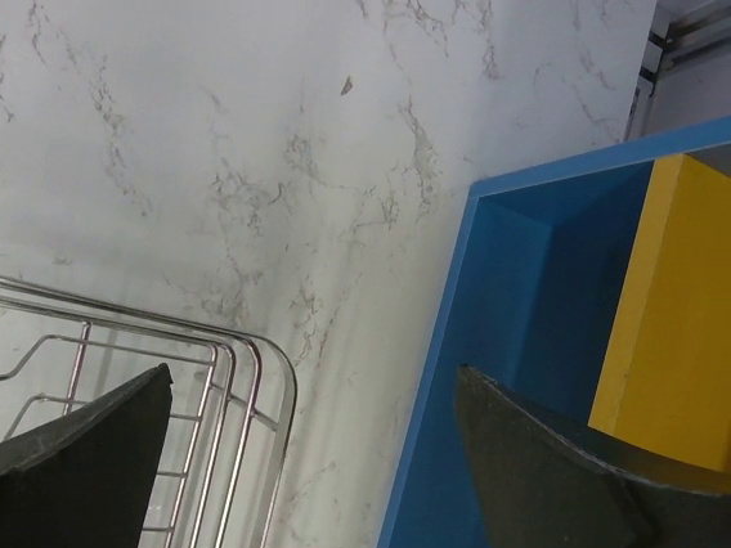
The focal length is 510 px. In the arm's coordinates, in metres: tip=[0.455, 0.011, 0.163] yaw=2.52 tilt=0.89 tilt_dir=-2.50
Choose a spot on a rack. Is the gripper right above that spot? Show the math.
Rack: at (218, 363)
Going straight down, the gripper lands at: (223, 339)
Offset right in the picture ≈ -0.004 m
Offset up in the picture ≈ -0.014 m
Picture right, in the arm's axes = (cos(yaw), sin(yaw)) = (cos(2.52), sin(2.52)) = (-0.813, 0.582)
Picture up, in the arm's axes = (-sin(yaw), cos(yaw)) = (-0.582, -0.813)
Move = offset right × picture right + offset up × picture up = -0.004 × (-0.813, 0.582) + (-0.014) × (-0.582, -0.813) = (0.011, 0.009) m
Goal = tip + move = (0.455, 0.011) + (0.011, 0.009) = (0.466, 0.020) m
Length of the move = √(0.011² + 0.009²) = 0.014 m
Lined up (within 0.02 m)? 0.014 < 0.02, so yes
